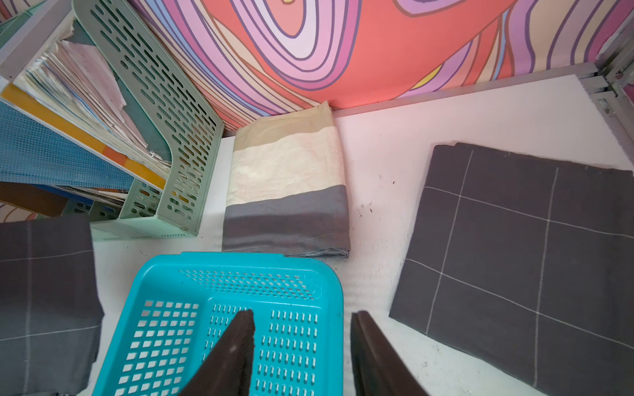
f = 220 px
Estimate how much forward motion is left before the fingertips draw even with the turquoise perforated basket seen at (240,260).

Still 132 millimetres.

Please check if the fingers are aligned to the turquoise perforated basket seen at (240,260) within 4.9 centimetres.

no

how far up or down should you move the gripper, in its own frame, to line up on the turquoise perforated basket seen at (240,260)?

It's 84 millimetres down.

